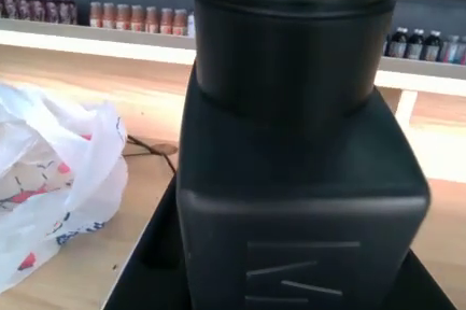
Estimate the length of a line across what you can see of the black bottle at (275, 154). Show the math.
True size ≈ 3.8 cm
Edge pixels: (180, 155), (412, 154)
Apparent size = √((412 - 180)² + (155 - 154)²) = 232 px
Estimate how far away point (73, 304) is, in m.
0.298
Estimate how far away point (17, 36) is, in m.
0.479
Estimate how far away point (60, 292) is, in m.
0.307
